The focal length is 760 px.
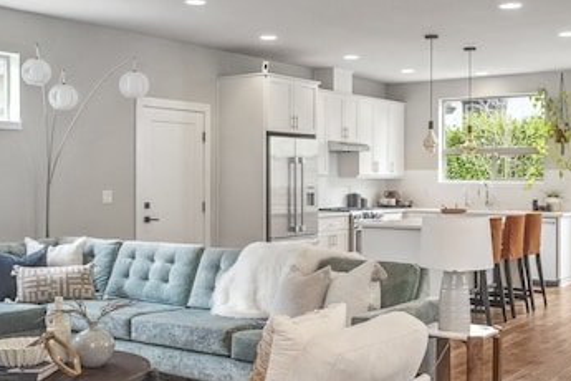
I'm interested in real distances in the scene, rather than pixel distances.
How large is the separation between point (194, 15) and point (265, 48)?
1.77m

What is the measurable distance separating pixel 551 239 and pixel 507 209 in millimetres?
1036

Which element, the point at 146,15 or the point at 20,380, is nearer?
the point at 20,380

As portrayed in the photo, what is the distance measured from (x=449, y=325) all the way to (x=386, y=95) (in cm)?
765

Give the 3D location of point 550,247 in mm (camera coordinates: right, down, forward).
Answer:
(3172, 693, 9307)

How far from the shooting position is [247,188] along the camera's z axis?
782cm

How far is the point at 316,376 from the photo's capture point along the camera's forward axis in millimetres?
2263

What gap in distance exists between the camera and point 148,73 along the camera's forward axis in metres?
7.21

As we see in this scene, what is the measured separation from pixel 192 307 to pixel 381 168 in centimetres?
579

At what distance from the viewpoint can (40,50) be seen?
6.31 metres

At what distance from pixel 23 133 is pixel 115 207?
3.72 ft

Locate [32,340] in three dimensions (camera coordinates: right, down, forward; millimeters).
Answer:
(-1218, 720, 3584)

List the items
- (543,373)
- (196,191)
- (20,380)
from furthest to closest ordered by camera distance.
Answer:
(196,191) → (543,373) → (20,380)

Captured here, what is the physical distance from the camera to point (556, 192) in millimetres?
9913

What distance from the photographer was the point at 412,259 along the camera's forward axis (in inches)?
274

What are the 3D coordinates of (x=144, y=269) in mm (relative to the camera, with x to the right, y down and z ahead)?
(-1015, 567, 5437)

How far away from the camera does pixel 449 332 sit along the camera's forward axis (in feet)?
12.3

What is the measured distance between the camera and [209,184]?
790 cm

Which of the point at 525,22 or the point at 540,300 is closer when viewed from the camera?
the point at 525,22

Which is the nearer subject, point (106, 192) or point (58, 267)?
point (58, 267)

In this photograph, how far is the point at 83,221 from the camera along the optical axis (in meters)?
6.61

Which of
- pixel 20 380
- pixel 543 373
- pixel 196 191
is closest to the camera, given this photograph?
pixel 20 380

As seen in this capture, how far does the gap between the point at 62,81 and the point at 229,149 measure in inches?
95.5
